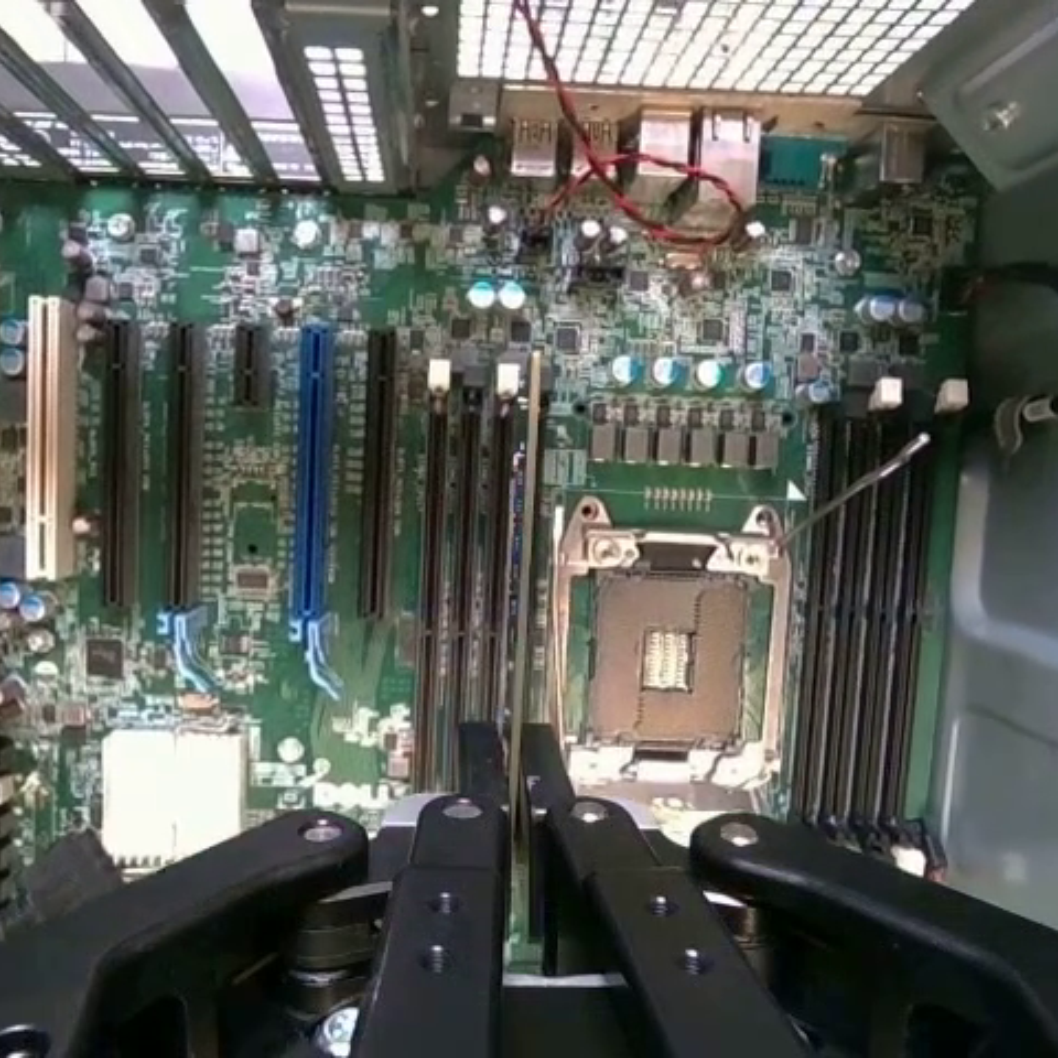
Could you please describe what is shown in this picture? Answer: A black two-fingered gripper is holding a thin board upright over a row of long, dark slots on a green circuit board. To the right is a square socket with a metal frame and a raised lever, with more dark slots beyond it. A blue slot and a cream slot are on the left, and a twisted red and black wire loops near the connectors at the top.
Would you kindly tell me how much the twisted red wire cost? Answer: Sorry, the photo can't show its price.
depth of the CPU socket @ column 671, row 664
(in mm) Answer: 281
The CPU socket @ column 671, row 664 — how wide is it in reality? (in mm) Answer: 76
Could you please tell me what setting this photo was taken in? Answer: Inside an open computer case.
